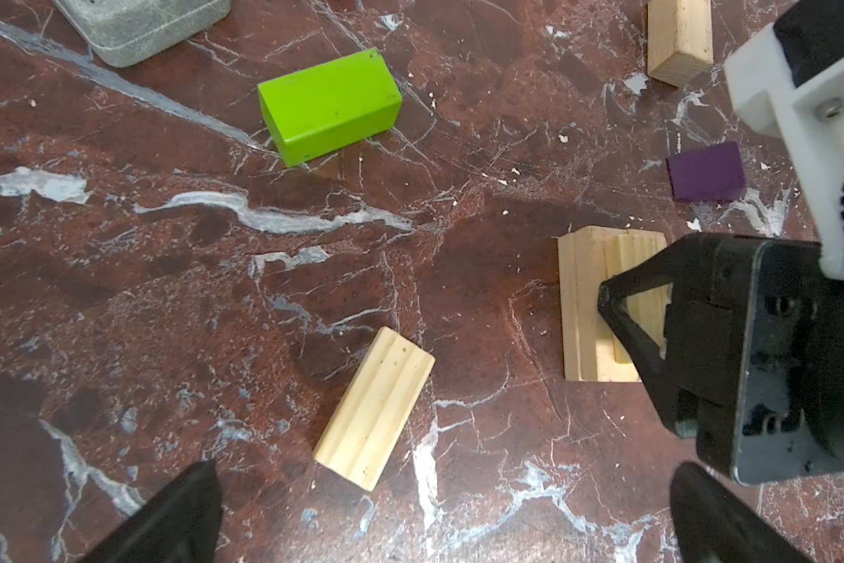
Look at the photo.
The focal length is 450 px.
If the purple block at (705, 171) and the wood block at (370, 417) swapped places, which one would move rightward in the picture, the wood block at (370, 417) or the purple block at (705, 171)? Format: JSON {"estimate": "the wood block"}
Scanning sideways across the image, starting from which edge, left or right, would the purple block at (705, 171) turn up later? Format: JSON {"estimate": "left"}
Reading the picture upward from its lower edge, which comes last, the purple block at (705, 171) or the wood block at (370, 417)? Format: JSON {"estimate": "the purple block"}
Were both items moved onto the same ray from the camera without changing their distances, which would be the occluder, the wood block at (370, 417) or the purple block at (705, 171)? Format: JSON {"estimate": "the wood block"}
